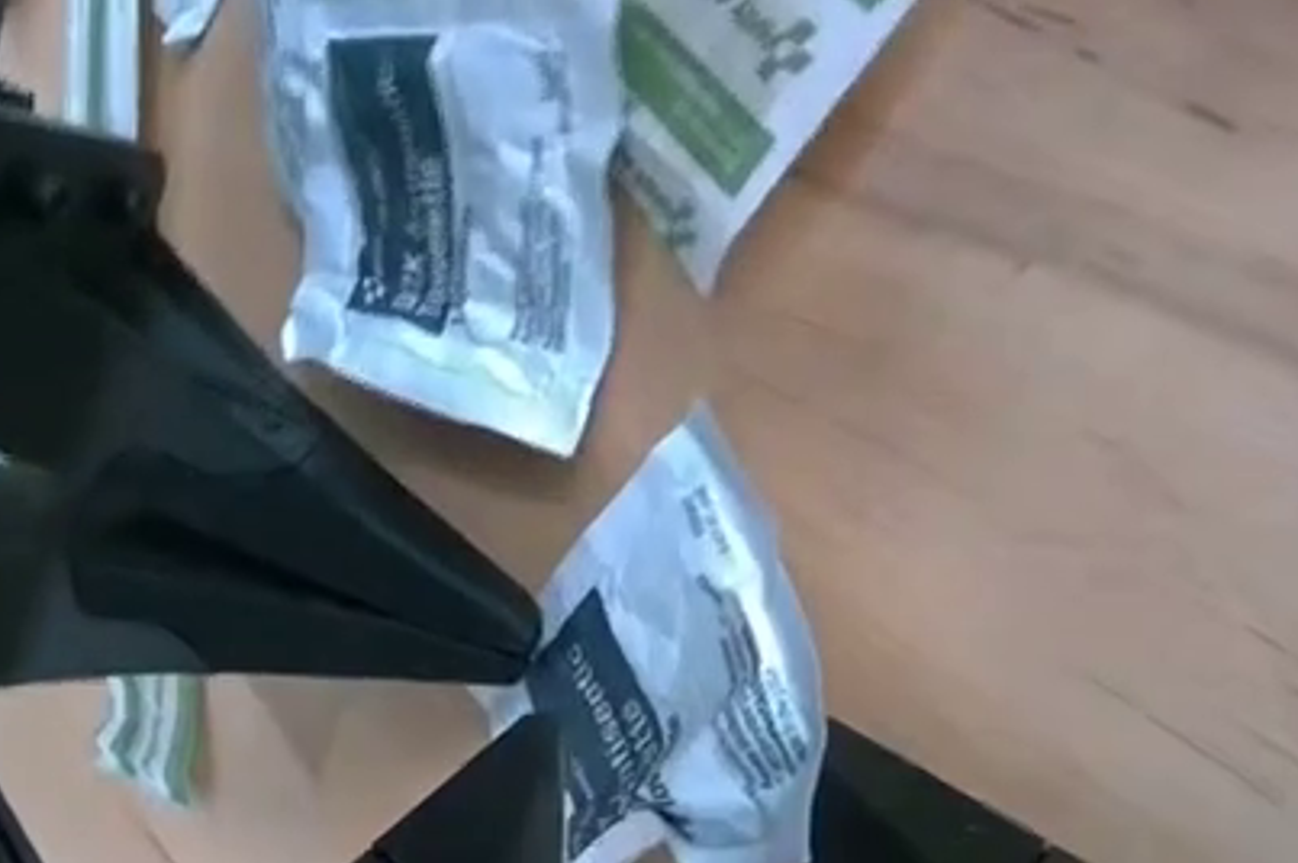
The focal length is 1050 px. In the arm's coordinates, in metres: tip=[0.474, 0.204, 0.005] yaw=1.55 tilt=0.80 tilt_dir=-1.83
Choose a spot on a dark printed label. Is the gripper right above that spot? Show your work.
Dark printed label: at (600, 710)
Going straight down, the gripper lands at: (701, 744)
Gap right in the picture ≈ -0.015 m
Gap up in the picture ≈ 0.000 m
Picture right, in the arm's axes = (cos(yaw), sin(yaw)) = (cos(1.55), sin(1.55)) = (0.021, 1.000)
Picture up, in the arm's axes = (-sin(yaw), cos(yaw)) = (-1.000, 0.021)
Move = gap right · picture right + gap up · picture up = -0.015 · (0.021, 1.000) + 0.000 · (-1.000, 0.021) = (0.000, -0.015) m
Goal = tip + move = (0.474, 0.204) + (0.000, -0.015) = (0.474, 0.189) m
Length of the move = √(0.000² + (-0.015)²) = 0.015 m
Lined up (within 0.02 m)? 0.015 < 0.02, so yes
